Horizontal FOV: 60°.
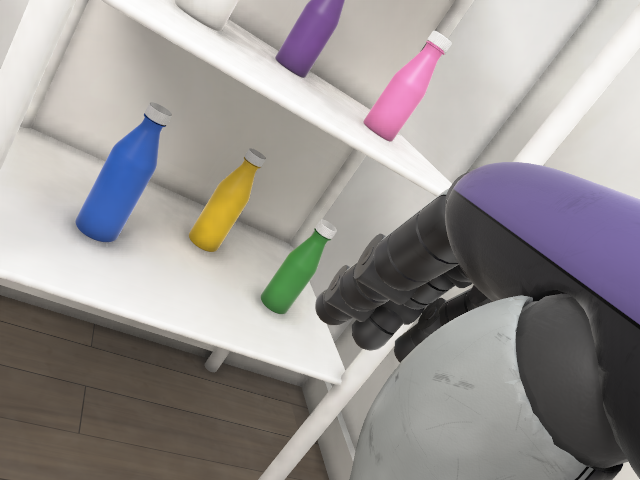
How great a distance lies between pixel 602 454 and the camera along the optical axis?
4.52 inches

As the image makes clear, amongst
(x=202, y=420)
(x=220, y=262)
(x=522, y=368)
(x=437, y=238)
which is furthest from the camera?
(x=202, y=420)

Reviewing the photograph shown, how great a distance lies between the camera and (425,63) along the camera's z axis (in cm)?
81.7

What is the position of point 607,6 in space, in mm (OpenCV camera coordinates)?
(620, -503, 1194)

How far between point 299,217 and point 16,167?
0.572m

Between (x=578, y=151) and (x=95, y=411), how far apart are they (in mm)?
1088

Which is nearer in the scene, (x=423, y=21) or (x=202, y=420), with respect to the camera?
(x=423, y=21)

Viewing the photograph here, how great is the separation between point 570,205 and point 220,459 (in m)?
1.166

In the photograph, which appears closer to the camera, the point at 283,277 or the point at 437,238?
the point at 437,238

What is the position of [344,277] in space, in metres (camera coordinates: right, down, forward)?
(0.014, 0.021, 0.308)

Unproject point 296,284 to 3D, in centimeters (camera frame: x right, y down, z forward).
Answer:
(-4.0, 7.6, 94.0)

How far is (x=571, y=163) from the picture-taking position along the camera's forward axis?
3.647 ft

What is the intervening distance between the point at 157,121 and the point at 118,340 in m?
0.698

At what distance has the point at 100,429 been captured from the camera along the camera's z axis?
1060mm

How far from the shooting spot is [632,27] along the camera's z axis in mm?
698

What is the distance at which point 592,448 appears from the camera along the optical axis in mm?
115

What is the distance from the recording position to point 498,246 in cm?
15.9

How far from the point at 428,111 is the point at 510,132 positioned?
20.5 cm

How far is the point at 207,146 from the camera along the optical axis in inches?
43.42

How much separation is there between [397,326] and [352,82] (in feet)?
2.786

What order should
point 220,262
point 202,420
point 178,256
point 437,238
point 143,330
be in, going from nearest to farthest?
point 437,238 → point 178,256 → point 220,262 → point 202,420 → point 143,330

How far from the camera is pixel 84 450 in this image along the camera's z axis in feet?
3.292
